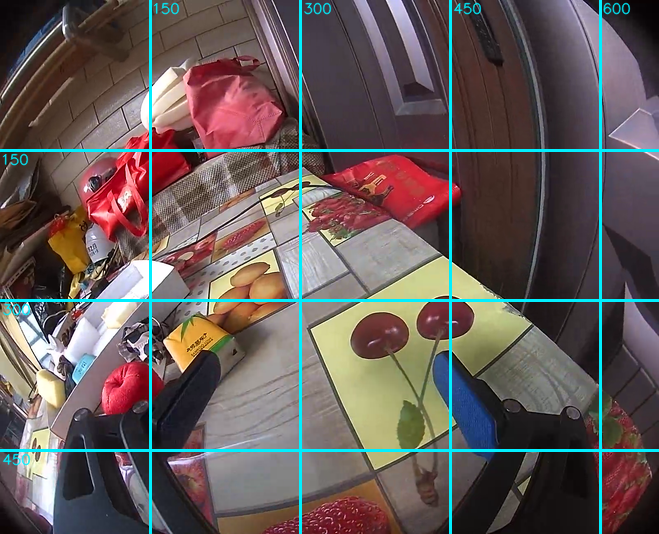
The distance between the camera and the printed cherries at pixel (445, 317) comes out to 15.3 cm.
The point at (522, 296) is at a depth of 25.7 cm.
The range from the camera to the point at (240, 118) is 54.4 cm.
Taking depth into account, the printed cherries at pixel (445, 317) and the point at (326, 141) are 65.2 cm apart.
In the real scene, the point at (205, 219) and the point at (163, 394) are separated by 56.4 cm, point to point.
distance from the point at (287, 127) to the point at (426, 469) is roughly 72.6 cm
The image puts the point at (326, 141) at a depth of 64.9 cm.
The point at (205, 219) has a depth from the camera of 54.8 cm.
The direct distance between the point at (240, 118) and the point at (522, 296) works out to 71.5 cm.
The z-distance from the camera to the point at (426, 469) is 8.9 cm.
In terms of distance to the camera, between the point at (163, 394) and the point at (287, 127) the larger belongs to the point at (287, 127).
